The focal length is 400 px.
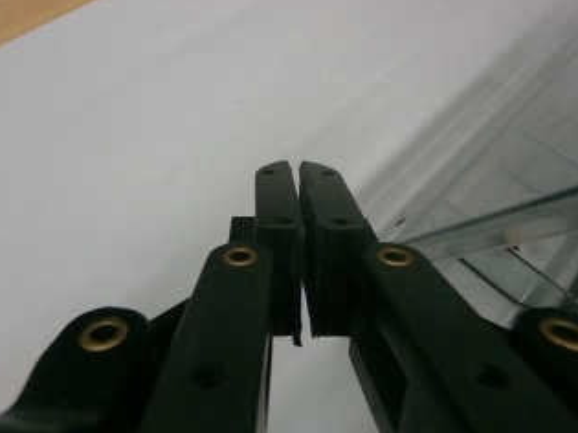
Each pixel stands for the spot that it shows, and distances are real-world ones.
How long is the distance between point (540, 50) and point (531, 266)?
16.7 cm

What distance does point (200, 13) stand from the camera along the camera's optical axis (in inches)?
10.39

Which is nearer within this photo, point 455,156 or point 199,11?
point 455,156

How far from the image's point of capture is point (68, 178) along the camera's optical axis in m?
0.190

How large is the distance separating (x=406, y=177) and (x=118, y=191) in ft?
0.469

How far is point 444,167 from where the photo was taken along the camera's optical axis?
0.683 ft

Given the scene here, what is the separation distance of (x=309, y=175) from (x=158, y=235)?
98mm

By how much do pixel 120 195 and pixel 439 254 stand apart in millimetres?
151

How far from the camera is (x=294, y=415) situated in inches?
5.79

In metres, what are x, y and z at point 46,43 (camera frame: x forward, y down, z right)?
(0.238, -0.109, -0.152)

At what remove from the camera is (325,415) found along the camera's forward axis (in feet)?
0.485

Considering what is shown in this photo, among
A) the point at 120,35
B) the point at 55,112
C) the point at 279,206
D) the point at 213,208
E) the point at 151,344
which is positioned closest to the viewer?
the point at 151,344

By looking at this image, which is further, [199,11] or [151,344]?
[199,11]

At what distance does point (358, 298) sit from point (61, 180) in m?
0.171

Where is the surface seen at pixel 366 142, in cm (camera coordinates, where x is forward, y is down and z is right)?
(21.4, -4.0, 4.1)

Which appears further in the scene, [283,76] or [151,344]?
[283,76]

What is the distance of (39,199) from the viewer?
0.600 feet

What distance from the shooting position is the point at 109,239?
6.91 inches

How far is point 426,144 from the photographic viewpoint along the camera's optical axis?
216 millimetres

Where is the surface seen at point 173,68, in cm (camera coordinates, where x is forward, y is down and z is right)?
(23.4, -8.9, -7.0)

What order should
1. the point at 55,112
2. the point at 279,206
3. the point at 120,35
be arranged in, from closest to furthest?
the point at 279,206 → the point at 55,112 → the point at 120,35

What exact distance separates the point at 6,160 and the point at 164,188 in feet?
0.276

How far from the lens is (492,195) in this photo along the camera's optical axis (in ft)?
0.654
